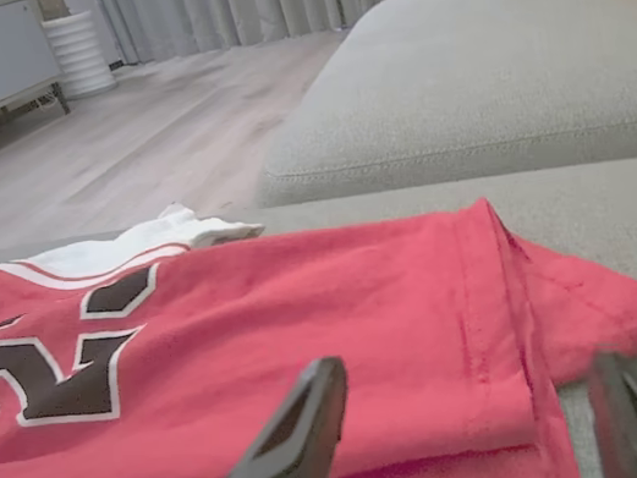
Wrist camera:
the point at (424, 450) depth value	15.3 cm.
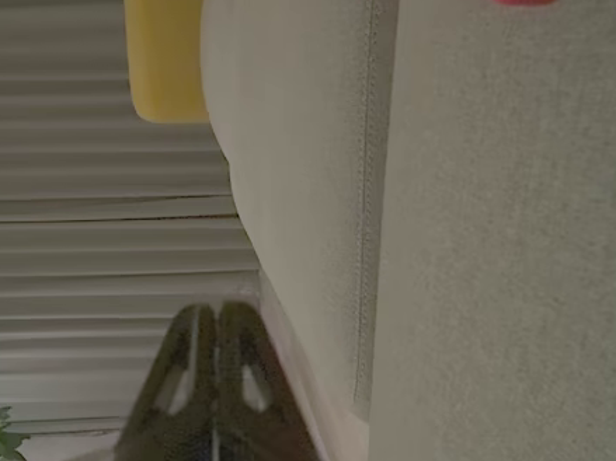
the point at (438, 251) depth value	29.2 cm.
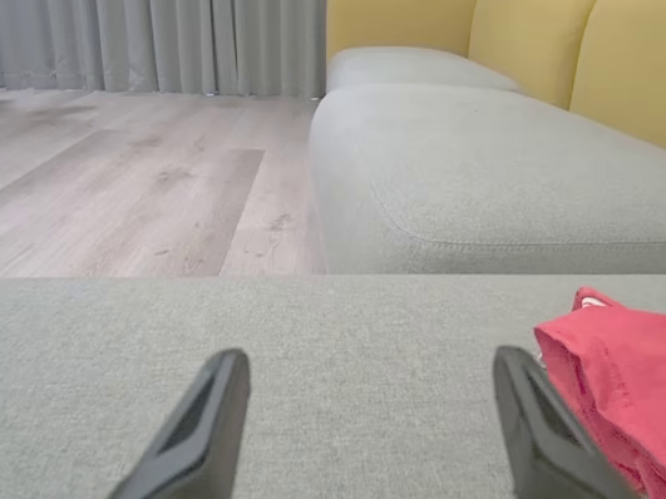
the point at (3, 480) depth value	23.3 cm.
